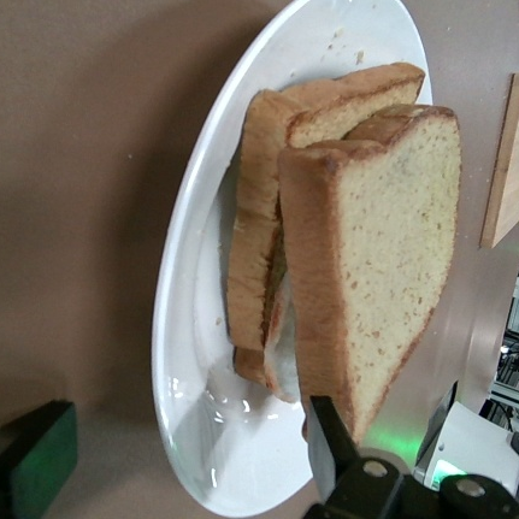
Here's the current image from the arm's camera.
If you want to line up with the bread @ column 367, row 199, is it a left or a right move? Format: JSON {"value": "right"}
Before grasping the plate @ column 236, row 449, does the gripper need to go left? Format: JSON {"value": false}
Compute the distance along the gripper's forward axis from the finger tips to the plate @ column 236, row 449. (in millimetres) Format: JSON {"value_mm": 38}
